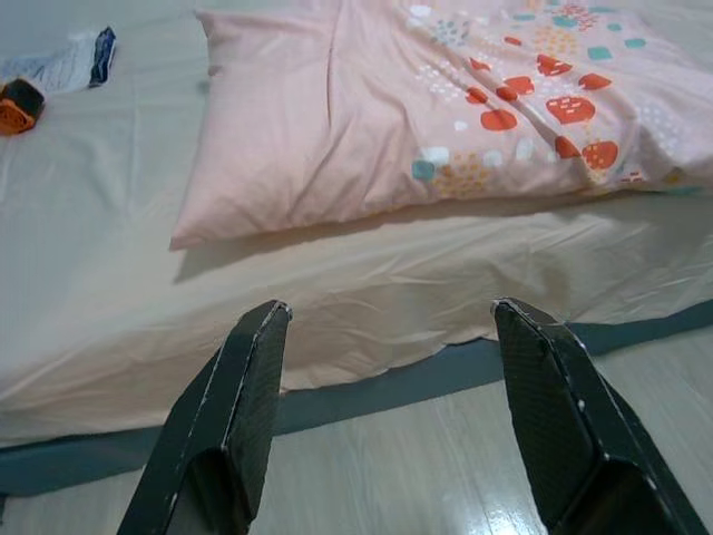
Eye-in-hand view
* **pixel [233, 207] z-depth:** 46 cm
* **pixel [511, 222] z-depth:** 52 cm
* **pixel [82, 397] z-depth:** 55 cm
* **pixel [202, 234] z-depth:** 47 cm
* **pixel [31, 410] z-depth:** 54 cm
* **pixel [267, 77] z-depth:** 52 cm
